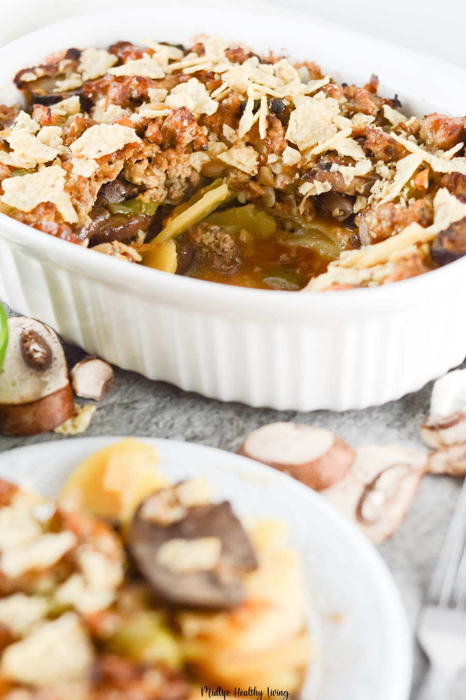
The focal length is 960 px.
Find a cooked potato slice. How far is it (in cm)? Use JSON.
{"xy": [115, 479], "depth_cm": 29.3}
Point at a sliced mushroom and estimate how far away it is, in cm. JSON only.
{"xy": [191, 549], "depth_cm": 27.0}
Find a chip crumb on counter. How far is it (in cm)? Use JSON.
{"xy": [77, 420], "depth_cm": 33.0}
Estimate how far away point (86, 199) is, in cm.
33.5
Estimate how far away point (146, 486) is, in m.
0.290
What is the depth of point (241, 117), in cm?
35.8
